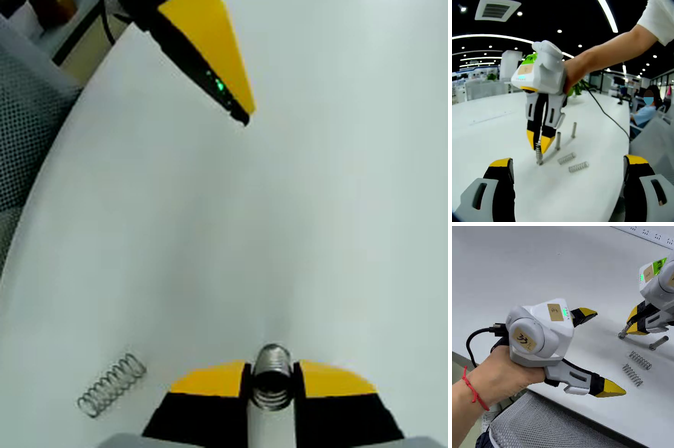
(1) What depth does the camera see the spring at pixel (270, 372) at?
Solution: Maybe 10.5 centimetres.
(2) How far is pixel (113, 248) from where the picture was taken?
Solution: 19.7 centimetres, roughly.
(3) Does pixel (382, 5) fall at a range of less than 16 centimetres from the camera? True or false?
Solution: False
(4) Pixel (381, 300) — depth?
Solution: Looks like 16.5 centimetres.
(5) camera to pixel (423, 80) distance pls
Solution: That's 20.0 centimetres.
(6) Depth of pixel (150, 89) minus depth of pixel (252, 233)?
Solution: Pixel (150, 89) sits 4.2 centimetres further back.
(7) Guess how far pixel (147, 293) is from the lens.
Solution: The depth is 18.6 centimetres.
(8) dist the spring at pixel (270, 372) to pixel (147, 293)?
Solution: The distance is about 10.2 centimetres.
